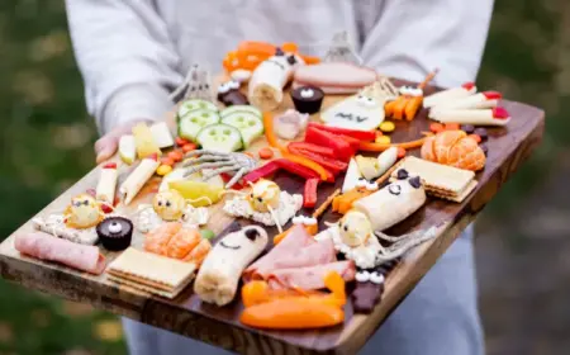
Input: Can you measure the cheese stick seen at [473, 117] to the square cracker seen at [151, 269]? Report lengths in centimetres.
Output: 38.1 cm.
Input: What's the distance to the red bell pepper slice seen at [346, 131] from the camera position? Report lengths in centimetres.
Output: 146.0 cm.
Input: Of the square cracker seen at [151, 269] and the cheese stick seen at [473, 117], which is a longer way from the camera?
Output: The cheese stick.
